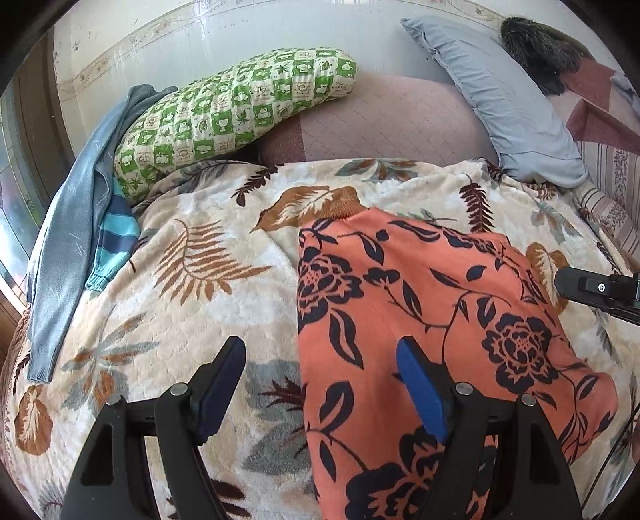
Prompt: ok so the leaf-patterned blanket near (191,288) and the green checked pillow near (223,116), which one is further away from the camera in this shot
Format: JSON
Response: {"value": "green checked pillow"}

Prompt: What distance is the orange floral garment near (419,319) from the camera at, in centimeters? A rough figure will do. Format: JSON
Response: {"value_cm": 15}

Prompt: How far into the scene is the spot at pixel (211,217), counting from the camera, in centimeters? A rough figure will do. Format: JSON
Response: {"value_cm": 35}

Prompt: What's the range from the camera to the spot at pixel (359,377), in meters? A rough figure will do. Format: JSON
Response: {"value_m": 0.12}

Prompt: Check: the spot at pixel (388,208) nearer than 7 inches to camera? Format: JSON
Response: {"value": false}

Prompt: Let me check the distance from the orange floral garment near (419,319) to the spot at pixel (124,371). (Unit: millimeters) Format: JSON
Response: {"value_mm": 266}

